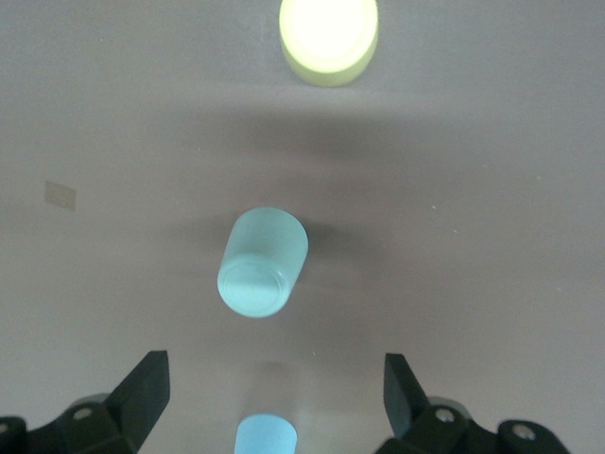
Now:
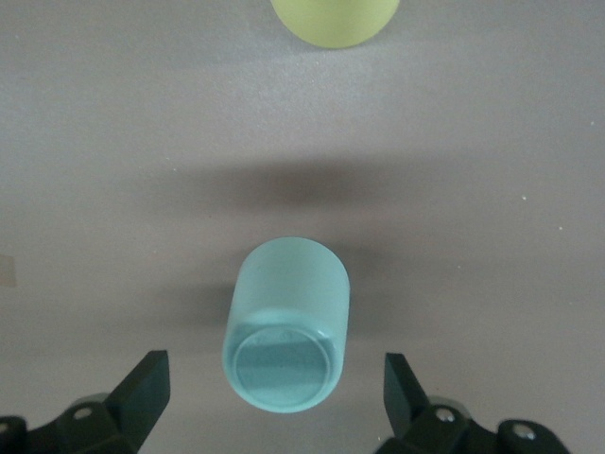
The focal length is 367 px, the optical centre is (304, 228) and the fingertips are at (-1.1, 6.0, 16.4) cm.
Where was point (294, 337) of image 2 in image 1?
[263, 272]
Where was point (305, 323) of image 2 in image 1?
[271, 266]
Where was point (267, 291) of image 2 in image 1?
[250, 243]
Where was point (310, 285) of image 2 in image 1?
[278, 244]
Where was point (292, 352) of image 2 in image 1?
[260, 281]
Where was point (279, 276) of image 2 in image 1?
[259, 235]
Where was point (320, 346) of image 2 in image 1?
[278, 281]
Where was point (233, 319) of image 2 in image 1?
[226, 256]
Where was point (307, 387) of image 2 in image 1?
[266, 303]
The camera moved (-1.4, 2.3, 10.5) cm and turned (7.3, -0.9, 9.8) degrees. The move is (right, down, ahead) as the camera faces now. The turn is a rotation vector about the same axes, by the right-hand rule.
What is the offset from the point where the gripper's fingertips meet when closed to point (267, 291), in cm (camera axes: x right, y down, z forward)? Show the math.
In image 1: (250, 243)
Lens distortion: small
Corrected for the turn = (250, 243) rotated by (-7.3, 0.9, -9.8) degrees = (263, 299)
Shift in y = 299 − 291 = 8 px, too small to triangulate
Depth by eye ≈ 18.1 cm
Right of the camera = (x − centre x) × depth / focal length = (267 − 304) × 18.1 / 367 = -1.8 cm
Down from the camera = (y − centre y) × depth / focal length = (291 − 228) × 18.1 / 367 = 3.1 cm
Offset = (right, down, depth) − fingertips = (-1.8, 3.1, 18.1) − (-1.1, 6.0, 16.4) = (-0.7, -2.9, 1.7) cm
Between the fingers? no
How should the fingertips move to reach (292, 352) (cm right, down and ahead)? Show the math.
In image 1: (260, 281)
Lens distortion: small, but there's too little parallax to triangulate reliably
Depth by eye ≈ 16.4 cm
Right of the camera = (x − centre x) × depth / focal length = (292 − 304) × 16.4 / 367 = -0.5 cm
Down from the camera = (y − centre y) × depth / focal length = (352 − 228) × 16.4 / 367 = 5.5 cm
Offset = (right, down, depth) − fingertips = (-0.5, 5.5, 16.4) − (-1.1, 6.0, 16.4) = (0.6, -0.5, 0.0) cm
Between the fingers? yes
